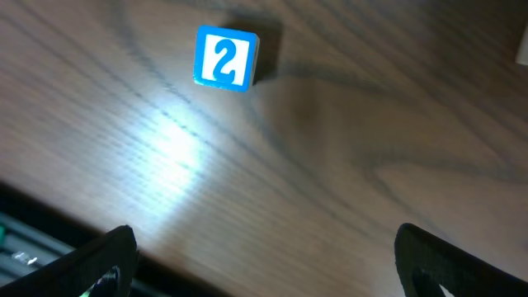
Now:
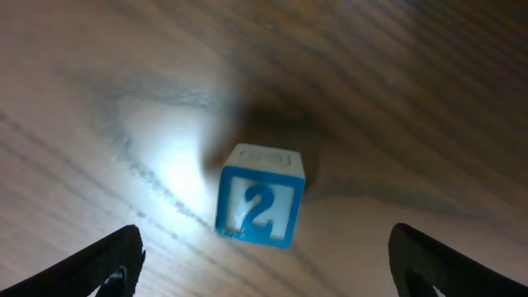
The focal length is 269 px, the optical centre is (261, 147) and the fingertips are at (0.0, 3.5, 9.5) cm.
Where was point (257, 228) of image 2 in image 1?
[224, 77]
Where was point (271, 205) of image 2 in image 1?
[233, 57]
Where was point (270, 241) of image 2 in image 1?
[232, 86]
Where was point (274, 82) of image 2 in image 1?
out of view
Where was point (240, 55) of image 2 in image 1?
out of view
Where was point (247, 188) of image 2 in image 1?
[216, 43]
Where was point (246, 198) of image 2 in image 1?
[215, 51]
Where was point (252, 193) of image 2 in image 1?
[220, 47]
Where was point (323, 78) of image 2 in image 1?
out of view
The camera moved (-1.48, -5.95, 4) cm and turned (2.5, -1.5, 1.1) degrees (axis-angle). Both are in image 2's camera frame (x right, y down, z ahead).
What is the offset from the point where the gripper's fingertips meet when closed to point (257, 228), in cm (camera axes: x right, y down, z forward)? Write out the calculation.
In image 1: (224, 77)
Lens distortion: small
With the camera's turn undone = (224, 77) rotated by (-2.5, 1.5, -1.1) degrees = (230, 90)
Parallax in y = 90 - 228 = -138 px
Pixels from centre = 90 - 147 = -57 px
Depth = (focal length · move down - pixels from centre · move ahead) / parallax = (269 · (-5.95) - (-57) · 4) / (-138) = (-1600.55 - (-228)) / (-138) = -1372.55 / (-138) = 9.9 cm
Right of the camera = (x - centre x) · depth / focal length = (257 - 261) · 9.9 / 269 = -0.1 cm
Down from the camera = (y - centre y) · depth / focal length = (228 - 147) · 9.9 / 269 = 3.0 cm
From the fingertips = (right, down, depth) - fingertips = (-0.1, 3.0, 9.9) - (0.0, 3.5, 9.5) = (-0.1, -0.5, 0.4) cm
Between the fingers? maybe
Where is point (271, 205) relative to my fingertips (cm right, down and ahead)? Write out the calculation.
In image 1: (233, 57)
Lens distortion: small
With the camera's turn undone = (233, 57) rotated by (-2.5, 1.5, -1.1) degrees = (239, 71)
Parallax in y = 71 - 205 = -134 px
Pixels from centre = 71 - 147 = -76 px
Depth = (focal length · move down - pixels from centre · move ahead) / parallax = (269 · (-5.95) - (-76) · 4) / (-134) = (-1600.55 - (-304)) / (-134) = -1296.55 / (-134) = 9.7 cm
Right of the camera = (x - centre x) · depth / focal length = (271 - 261) · 9.7 / 269 = 0.4 cm
Down from the camera = (y - centre y) · depth / focal length = (205 - 147) · 9.7 / 269 = 2.1 cm
From the fingertips = (right, down, depth) - fingertips = (0.4, 2.1, 9.7) - (0.0, 3.5, 9.5) = (0.4, -1.4, 0.2) cm
Between the fingers? maybe
